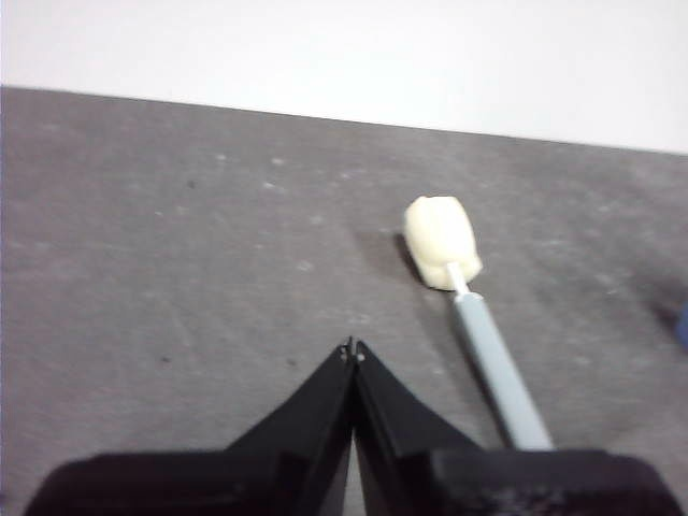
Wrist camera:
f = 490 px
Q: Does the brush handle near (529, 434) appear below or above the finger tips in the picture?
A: Below
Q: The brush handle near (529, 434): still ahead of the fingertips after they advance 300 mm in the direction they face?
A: No
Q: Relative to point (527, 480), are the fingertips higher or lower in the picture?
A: Higher
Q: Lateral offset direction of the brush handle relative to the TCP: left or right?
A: Right
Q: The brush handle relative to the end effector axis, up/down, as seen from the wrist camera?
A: Down: 111 mm
